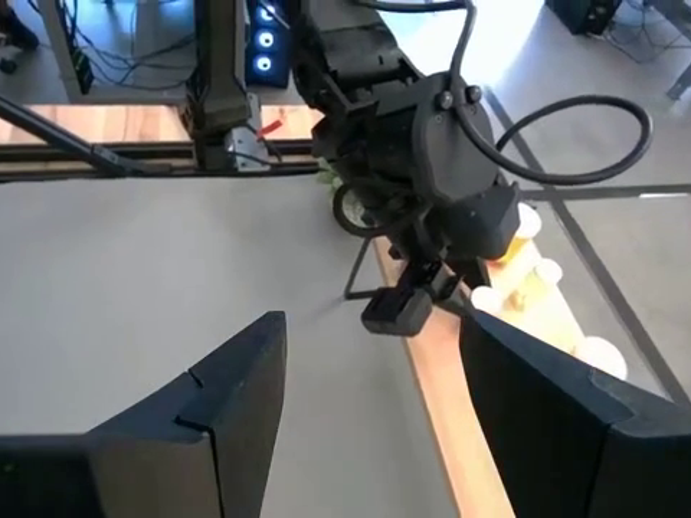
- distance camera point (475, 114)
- 28.7 cm
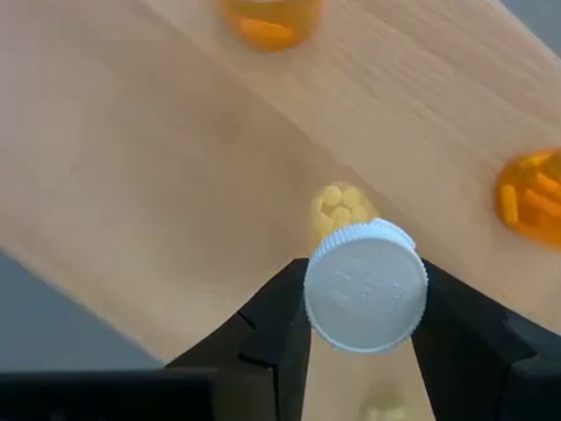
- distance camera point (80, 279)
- 17.6 cm
